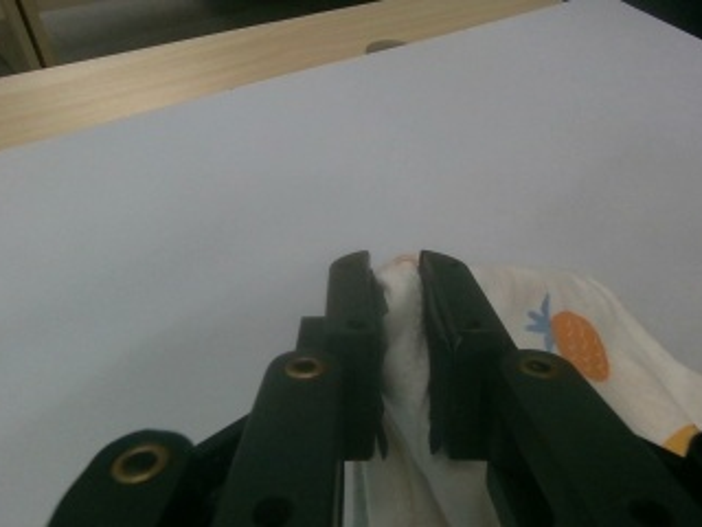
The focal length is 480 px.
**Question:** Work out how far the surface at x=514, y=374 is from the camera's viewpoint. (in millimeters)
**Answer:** 68 mm

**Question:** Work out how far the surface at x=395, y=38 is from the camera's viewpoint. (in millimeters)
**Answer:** 380 mm

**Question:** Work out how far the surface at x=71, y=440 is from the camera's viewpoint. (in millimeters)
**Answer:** 141 mm

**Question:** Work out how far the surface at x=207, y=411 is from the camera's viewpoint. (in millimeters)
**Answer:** 152 mm

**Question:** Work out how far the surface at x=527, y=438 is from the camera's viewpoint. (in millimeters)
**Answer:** 60 mm

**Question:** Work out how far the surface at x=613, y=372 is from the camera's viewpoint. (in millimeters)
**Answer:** 171 mm

